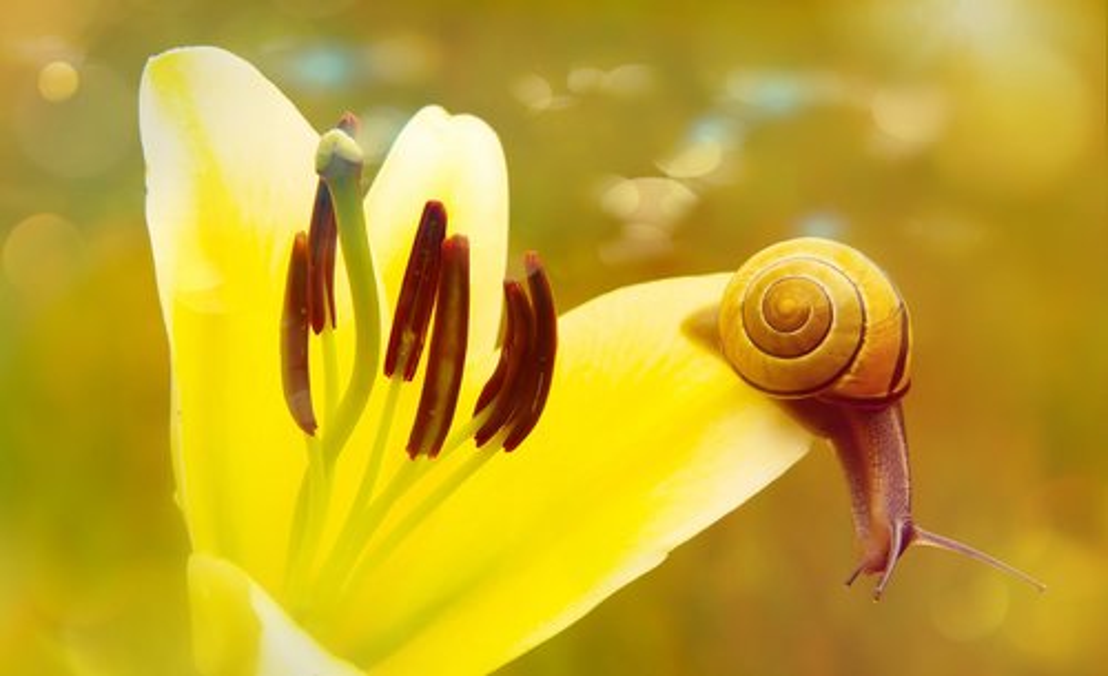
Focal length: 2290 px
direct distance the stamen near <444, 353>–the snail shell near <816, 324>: 0.042 meters
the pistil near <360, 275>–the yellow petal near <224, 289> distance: 0.023 meters
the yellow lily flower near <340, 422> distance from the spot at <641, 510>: 0.035 meters
